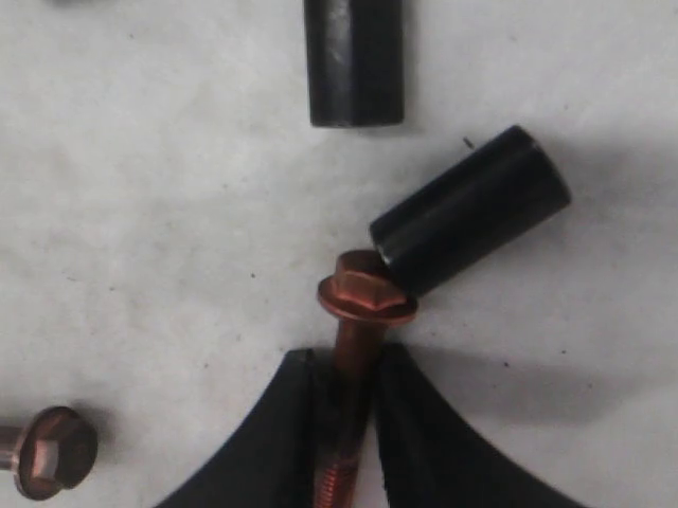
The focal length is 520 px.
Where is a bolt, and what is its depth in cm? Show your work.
Pixel: (50, 454)
Edge pixels: (35, 417), (63, 488)
Size in pixels = sqrt((63 - 35)^2 + (488 - 417)^2) = 76 px
Physical size: about 1.6 cm
Distance = focal length * physical size / size in pixels = 520 * 1.6 / 76 = 10.9 cm
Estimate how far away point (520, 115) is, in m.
0.098
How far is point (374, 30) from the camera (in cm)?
8.3
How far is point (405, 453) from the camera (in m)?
0.086
